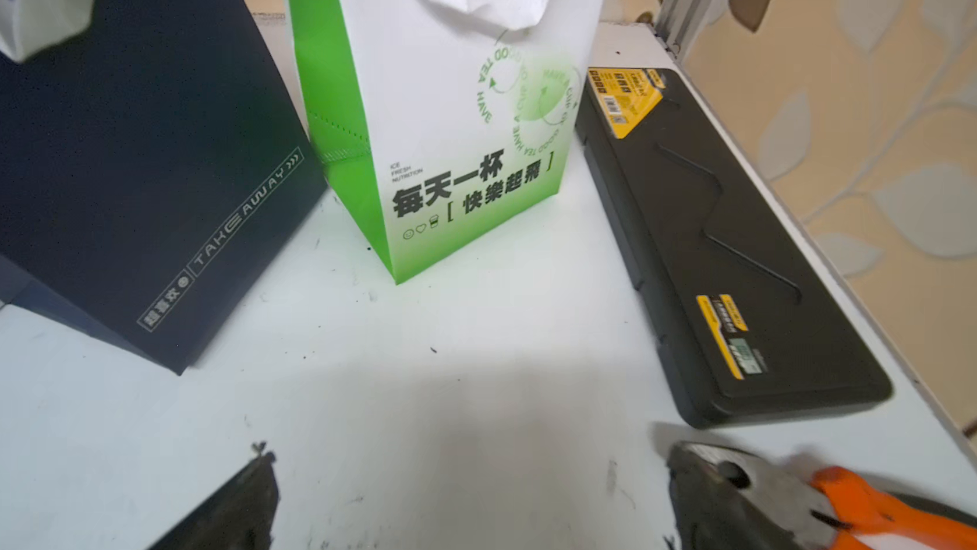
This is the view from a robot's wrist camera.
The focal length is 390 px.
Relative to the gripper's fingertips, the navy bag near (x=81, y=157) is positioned 12.9 centimetres to the left, 5.8 centimetres up and 6.6 centimetres forward.
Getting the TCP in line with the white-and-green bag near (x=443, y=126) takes 1.1 centimetres to the left and 6.0 centimetres up.
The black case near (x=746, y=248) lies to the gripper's right.
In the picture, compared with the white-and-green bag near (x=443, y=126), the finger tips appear lower.
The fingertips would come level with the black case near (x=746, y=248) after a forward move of 12.9 centimetres.
